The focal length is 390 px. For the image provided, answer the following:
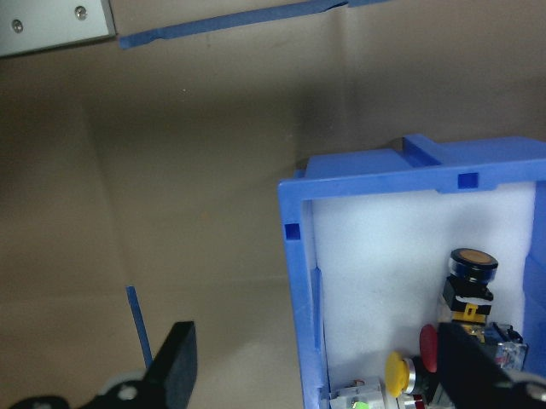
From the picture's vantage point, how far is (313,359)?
0.827 feet

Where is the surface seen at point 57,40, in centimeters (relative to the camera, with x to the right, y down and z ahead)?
(-17.8, -13.4, 32.1)

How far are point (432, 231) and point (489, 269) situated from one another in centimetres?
5.1

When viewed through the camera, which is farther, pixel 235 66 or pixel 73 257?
pixel 73 257

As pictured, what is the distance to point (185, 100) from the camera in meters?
0.324

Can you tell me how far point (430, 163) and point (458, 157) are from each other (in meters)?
0.018

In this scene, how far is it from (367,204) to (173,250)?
181 millimetres

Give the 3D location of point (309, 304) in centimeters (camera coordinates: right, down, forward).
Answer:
(2.0, 6.1, 24.2)

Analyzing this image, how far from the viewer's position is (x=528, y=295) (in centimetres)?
33.0

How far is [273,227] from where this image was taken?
1.153 feet

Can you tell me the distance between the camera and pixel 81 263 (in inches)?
15.21

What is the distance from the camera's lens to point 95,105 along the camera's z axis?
1.102 feet

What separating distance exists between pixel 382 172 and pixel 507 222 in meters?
0.172

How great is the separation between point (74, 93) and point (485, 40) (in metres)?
0.327

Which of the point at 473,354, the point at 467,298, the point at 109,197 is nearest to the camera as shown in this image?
the point at 473,354

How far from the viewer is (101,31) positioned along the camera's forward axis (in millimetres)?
313

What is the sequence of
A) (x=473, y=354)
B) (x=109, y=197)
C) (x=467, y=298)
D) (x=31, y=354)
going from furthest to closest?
1. (x=31, y=354)
2. (x=109, y=197)
3. (x=467, y=298)
4. (x=473, y=354)

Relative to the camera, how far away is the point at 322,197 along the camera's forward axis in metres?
0.219

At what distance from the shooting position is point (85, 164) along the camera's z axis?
0.354 meters

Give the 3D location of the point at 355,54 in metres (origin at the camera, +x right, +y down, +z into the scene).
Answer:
(0.059, -0.114, 0.298)

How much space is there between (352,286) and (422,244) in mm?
71

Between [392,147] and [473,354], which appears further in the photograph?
[392,147]
